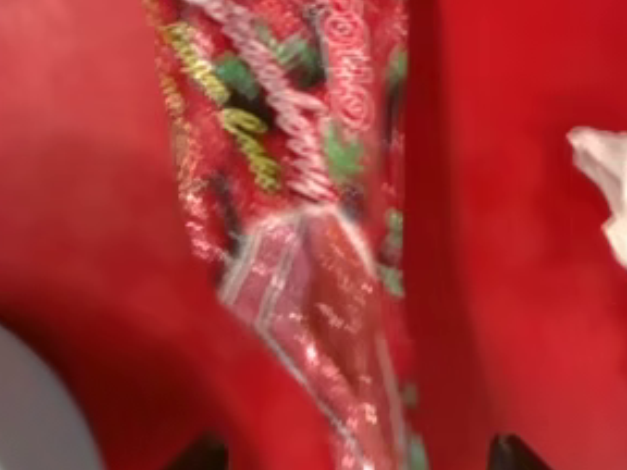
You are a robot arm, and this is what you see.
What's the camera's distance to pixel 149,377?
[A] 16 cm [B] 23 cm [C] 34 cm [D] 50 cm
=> [A] 16 cm
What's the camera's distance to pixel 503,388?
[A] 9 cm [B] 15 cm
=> [B] 15 cm
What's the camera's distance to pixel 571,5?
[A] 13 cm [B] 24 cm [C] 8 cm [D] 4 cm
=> [A] 13 cm
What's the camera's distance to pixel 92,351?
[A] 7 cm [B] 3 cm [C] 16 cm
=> [C] 16 cm
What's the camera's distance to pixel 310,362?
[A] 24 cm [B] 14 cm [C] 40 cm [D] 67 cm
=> [B] 14 cm
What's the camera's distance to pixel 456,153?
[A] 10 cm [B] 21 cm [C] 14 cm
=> [C] 14 cm
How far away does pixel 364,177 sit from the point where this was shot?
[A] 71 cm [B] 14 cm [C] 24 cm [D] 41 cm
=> [B] 14 cm
